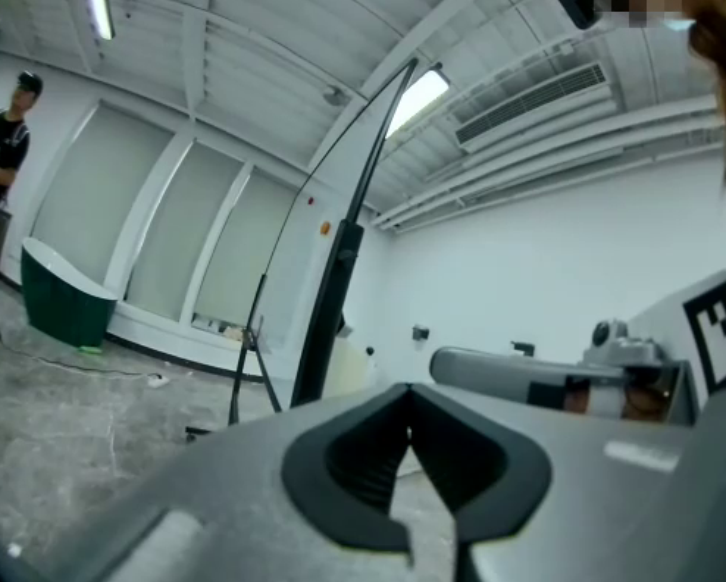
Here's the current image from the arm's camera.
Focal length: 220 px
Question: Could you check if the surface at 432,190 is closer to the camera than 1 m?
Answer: no

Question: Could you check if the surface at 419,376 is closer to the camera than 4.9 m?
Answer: yes

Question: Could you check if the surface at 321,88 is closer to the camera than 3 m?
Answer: yes

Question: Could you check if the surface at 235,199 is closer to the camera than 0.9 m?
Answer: no

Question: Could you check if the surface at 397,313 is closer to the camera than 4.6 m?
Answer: yes

